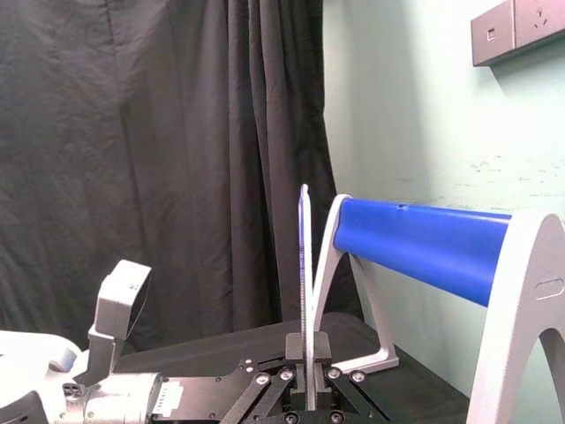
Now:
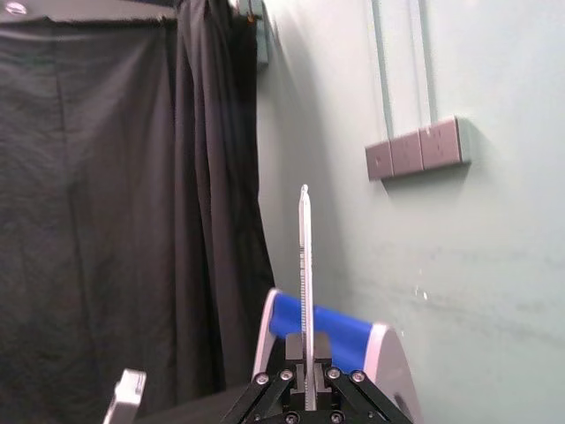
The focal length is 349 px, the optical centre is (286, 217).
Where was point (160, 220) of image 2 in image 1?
[214, 140]
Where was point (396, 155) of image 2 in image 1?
[524, 14]
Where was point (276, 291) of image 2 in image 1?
[344, 196]
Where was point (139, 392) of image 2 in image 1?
[133, 289]
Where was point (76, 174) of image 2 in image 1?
[127, 91]
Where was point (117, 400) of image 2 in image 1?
[101, 296]
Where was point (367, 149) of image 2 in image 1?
[474, 21]
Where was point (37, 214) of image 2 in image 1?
[93, 135]
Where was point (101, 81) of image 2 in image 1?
out of view
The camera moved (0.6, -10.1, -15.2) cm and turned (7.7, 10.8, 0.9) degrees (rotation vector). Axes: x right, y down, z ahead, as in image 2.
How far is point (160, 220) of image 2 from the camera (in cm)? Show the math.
In image 1: (214, 140)
Lens distortion: small
With the camera's turn undone = (214, 140) rotated by (-7.7, -10.8, -0.9) degrees = (143, 187)
Disparity in y = 187 - 220 = -33 px
Pixels from centre = 187 - 217 = -30 px
Depth = (focal length * move down - pixels from centre * move ahead) / disparity = (349 * (-10.1) - (-30) * (-15.2)) / (-33) = (-3524.9 - 456) / (-33) = -3980.9 / (-33) = 120.6 cm
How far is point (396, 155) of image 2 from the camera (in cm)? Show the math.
In image 1: (524, 14)
Lens distortion: small
With the camera's turn undone = (524, 14) rotated by (-7.7, -10.8, -0.9) degrees = (425, 86)
Disparity in y = 86 - 155 = -69 px
Pixels from centre = 86 - 217 = -131 px
Depth = (focal length * move down - pixels from centre * move ahead) / disparity = (349 * (-10.1) - (-131) * (-15.2)) / (-69) = (-3524.9 - 1991.2) / (-69) = -5516.1 / (-69) = 79.9 cm
